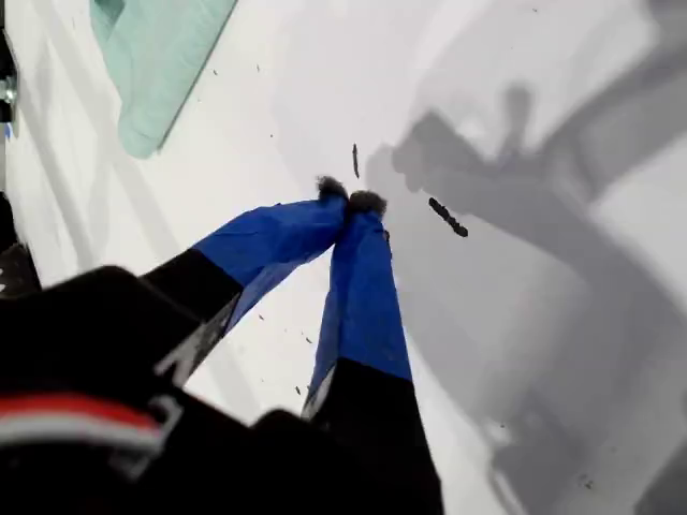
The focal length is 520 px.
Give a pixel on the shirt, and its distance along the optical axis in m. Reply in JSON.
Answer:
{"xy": [161, 55], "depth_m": 0.237}

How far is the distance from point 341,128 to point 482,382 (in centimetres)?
8.6

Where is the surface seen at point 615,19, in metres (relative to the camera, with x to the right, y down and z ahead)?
(0.052, -0.045, 0.100)

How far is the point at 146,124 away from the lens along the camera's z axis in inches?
10.67

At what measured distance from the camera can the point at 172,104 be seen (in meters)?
0.24

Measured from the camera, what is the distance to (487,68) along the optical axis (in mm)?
122

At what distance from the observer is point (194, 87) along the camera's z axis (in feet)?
0.74

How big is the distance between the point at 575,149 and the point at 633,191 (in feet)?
0.05

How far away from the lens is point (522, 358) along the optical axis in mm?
135

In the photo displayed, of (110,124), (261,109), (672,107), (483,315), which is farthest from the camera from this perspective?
(110,124)

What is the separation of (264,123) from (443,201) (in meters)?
0.08

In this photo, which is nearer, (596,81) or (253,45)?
(596,81)

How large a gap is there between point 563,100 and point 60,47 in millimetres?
380

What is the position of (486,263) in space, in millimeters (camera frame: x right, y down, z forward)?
(38, 1, 135)

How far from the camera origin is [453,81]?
12.9 cm

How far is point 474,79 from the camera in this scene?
125 millimetres

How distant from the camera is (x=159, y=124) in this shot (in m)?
0.26

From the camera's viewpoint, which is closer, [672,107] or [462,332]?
[672,107]
